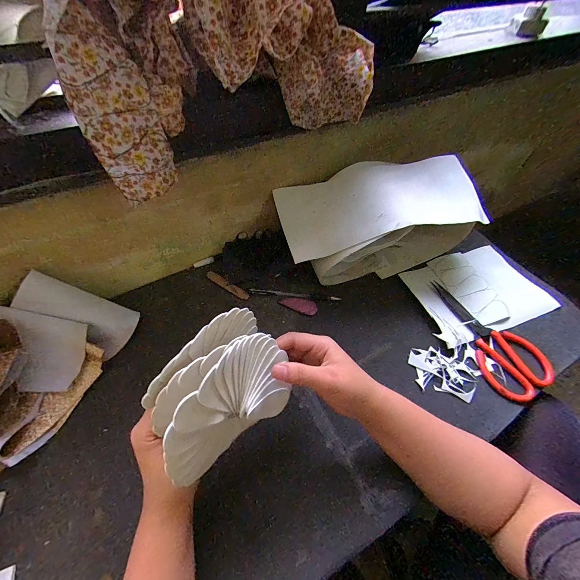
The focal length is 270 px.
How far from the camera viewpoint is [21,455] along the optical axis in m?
0.313

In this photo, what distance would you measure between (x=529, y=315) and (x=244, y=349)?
601 millimetres

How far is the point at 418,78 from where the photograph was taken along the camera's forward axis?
488 millimetres

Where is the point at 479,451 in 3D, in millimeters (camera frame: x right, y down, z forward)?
(202, 172, 293)

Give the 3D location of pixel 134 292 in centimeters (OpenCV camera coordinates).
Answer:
(-25.1, 0.5, 44.5)

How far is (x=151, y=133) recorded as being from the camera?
0.922 feet

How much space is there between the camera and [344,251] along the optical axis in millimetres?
433

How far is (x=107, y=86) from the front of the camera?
0.797 feet

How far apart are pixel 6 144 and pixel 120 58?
0.155m

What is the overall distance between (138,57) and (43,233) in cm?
23.4

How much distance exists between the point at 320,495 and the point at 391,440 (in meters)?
0.119

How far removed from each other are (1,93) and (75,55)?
3.98 inches

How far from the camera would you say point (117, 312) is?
405 mm

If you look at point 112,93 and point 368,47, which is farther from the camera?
point 368,47

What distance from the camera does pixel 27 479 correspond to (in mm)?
314

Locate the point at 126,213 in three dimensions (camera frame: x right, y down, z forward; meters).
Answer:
(-0.224, -0.105, 0.377)

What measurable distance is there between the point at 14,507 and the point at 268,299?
380 millimetres

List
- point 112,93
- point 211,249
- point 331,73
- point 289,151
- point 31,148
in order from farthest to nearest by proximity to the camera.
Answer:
1. point 211,249
2. point 289,151
3. point 331,73
4. point 31,148
5. point 112,93

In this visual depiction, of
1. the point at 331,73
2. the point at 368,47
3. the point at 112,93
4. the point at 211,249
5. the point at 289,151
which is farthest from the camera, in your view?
the point at 211,249

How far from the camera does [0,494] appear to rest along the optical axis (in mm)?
305

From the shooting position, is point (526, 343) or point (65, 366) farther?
point (526, 343)

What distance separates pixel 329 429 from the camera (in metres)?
0.355

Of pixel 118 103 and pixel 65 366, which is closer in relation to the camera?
pixel 118 103
